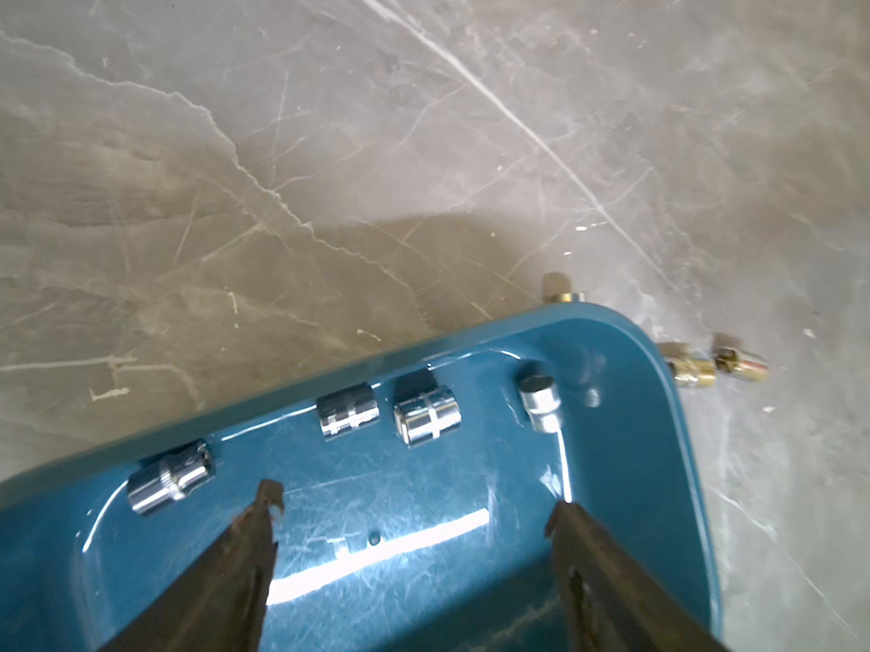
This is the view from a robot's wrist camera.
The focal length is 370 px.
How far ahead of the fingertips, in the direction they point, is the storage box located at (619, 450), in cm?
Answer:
6.2 centimeters.
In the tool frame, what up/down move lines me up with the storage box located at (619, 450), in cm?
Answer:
Down: 4.0 centimeters.
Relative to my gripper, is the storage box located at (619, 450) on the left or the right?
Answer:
Right.
